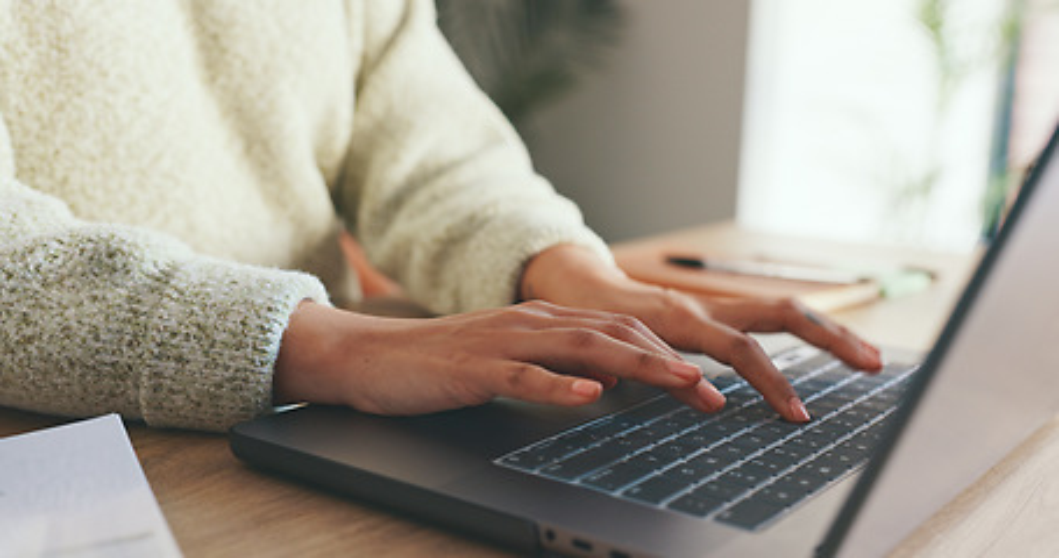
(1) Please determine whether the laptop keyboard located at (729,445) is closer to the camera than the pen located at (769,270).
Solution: Yes.
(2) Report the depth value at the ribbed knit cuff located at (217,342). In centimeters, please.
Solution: 64.0 centimeters.
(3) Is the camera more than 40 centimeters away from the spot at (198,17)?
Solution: Yes.
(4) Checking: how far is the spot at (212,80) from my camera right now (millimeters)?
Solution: 904 millimeters.
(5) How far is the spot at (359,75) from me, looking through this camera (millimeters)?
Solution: 1021 millimeters.
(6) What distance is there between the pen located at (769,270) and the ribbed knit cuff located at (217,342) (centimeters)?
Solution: 48.7 centimeters.
